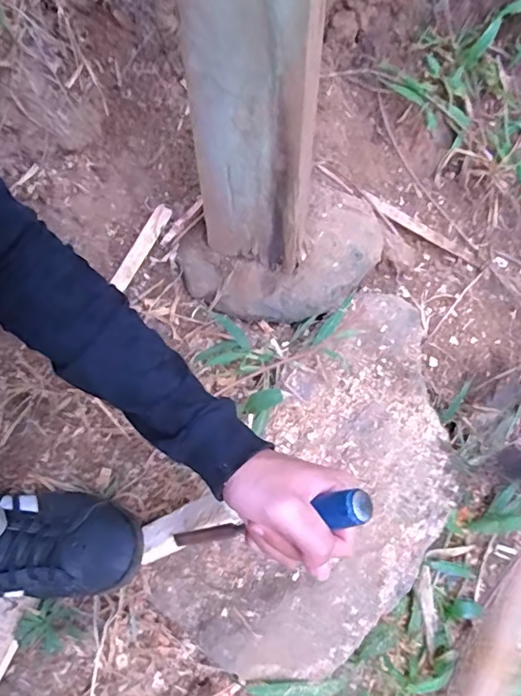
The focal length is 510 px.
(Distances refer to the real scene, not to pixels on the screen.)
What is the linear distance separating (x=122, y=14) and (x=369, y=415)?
53.5 cm

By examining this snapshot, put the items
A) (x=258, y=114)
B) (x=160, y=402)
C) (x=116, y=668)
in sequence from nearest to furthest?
(x=160, y=402), (x=258, y=114), (x=116, y=668)

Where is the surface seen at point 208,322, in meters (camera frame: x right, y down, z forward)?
(-0.060, -0.025, 0.597)

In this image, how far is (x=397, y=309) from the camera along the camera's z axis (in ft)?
1.954

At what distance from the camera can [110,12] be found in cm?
63.5

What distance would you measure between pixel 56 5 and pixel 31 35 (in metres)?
0.045

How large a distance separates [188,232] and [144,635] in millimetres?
437

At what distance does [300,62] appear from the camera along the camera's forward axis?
383 millimetres

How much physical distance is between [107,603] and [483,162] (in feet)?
2.501

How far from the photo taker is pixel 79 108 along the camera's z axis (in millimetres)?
629

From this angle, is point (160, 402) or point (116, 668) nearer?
point (160, 402)

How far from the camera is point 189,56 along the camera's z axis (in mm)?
408

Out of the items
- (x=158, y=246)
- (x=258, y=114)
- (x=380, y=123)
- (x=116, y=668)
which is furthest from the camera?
(x=380, y=123)

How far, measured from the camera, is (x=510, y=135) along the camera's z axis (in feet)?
2.660

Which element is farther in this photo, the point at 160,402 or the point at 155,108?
the point at 155,108

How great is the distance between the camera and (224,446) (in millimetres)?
349

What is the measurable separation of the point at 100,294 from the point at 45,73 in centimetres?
36.3

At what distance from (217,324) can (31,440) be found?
9.84 inches

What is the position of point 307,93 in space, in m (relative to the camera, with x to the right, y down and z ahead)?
(0.035, -0.185, 0.407)

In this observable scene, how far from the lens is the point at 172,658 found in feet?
1.674

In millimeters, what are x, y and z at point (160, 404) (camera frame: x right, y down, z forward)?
(-73, 44, 366)

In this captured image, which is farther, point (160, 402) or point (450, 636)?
point (450, 636)

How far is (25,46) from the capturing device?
0.612m
